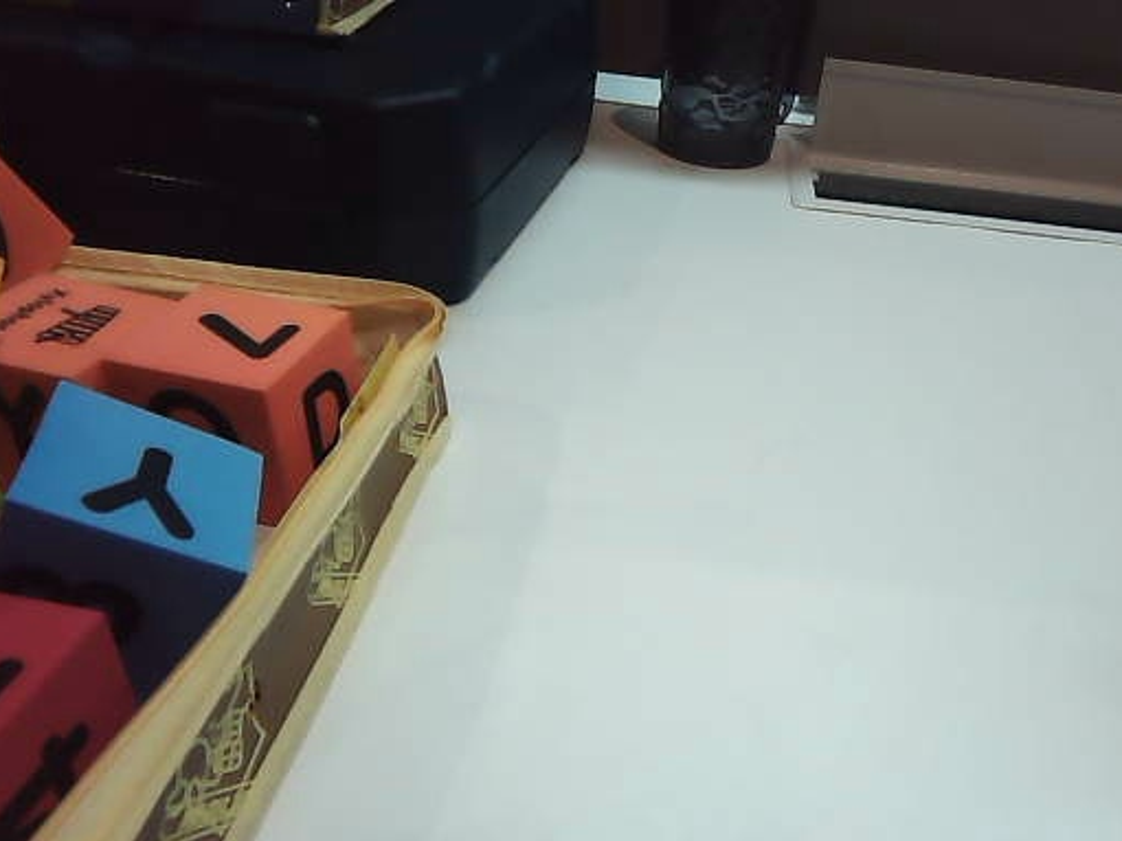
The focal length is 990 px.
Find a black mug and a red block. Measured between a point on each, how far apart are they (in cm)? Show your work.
Black mug: at (734, 49), depth ≈ 58.1 cm
Red block: at (25, 690), depth ≈ 18.8 cm
Gap across the image ≈ 35.2 cm
Depth gap = 58.1 - 18.8 = 39.3 cm
Total distance = sqrt(gap across the image^2 + depth gap^2) = sqrt(35.2^2 + 39.3^2) = 52.8 cm
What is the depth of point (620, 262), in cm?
49.6
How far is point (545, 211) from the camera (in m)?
0.54
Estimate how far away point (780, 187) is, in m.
0.60
